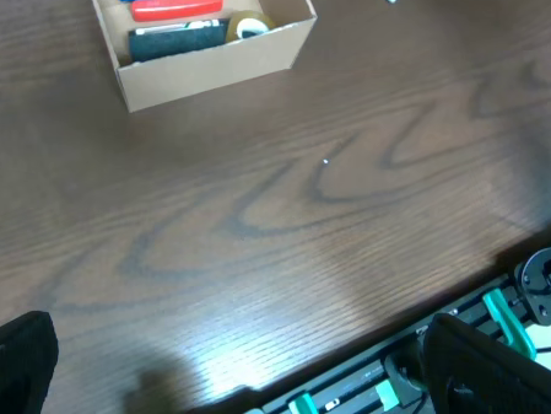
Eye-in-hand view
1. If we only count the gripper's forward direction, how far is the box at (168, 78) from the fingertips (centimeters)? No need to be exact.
It's 32 centimetres.
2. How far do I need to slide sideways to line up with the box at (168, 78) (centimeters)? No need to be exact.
It comes to 6 centimetres left.
